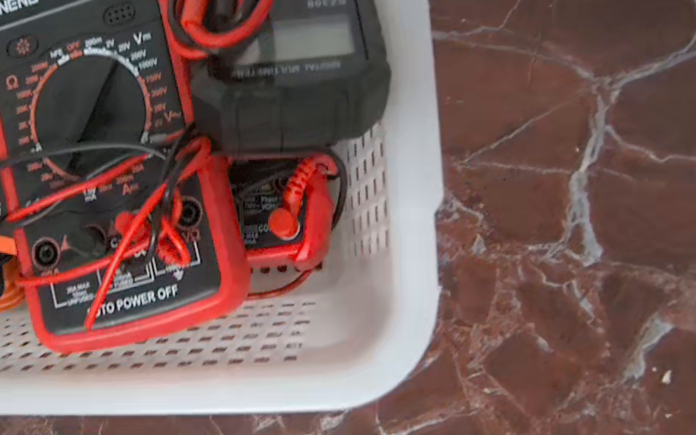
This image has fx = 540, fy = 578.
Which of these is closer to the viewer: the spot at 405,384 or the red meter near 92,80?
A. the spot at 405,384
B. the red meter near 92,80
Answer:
B. the red meter near 92,80
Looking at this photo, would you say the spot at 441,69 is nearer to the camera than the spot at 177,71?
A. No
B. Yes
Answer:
A. No
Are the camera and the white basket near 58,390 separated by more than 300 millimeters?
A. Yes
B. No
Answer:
B. No
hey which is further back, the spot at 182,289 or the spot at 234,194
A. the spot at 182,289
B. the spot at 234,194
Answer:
B. the spot at 234,194
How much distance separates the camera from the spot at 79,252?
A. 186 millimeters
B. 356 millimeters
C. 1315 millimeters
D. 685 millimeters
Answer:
A. 186 millimeters
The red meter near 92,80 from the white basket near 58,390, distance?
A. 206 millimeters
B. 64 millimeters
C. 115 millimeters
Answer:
C. 115 millimeters
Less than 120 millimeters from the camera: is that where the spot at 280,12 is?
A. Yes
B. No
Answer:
B. No
